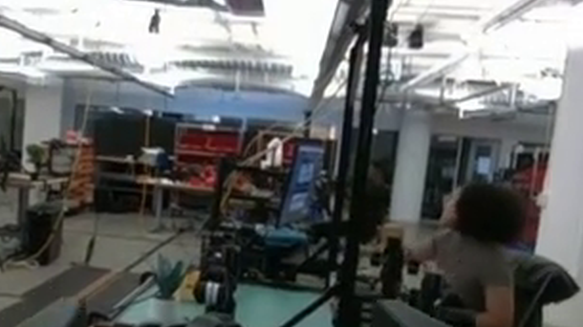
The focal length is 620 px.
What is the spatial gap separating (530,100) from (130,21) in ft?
11.533

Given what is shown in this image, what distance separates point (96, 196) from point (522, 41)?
3950 mm

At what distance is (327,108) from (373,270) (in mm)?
3094

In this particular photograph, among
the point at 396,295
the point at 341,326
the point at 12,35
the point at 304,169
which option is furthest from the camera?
the point at 12,35

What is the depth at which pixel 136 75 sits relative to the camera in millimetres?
5600

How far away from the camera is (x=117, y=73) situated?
5.570 meters

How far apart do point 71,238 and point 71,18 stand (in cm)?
207.3

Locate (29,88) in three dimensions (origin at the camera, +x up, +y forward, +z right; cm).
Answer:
(71.6, 561.9, -246.6)

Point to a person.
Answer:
(492, 264)

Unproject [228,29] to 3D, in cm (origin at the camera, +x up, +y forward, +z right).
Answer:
(117.0, 556.1, -57.2)

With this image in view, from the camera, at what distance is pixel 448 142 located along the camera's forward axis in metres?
5.716

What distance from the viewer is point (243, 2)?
511.5 centimetres

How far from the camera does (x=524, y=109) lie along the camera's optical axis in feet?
18.687

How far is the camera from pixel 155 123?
5.687 meters

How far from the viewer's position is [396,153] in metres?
5.649

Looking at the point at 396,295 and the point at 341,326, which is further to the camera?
the point at 396,295

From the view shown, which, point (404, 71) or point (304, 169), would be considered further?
point (404, 71)

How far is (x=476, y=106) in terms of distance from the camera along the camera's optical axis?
5654 mm
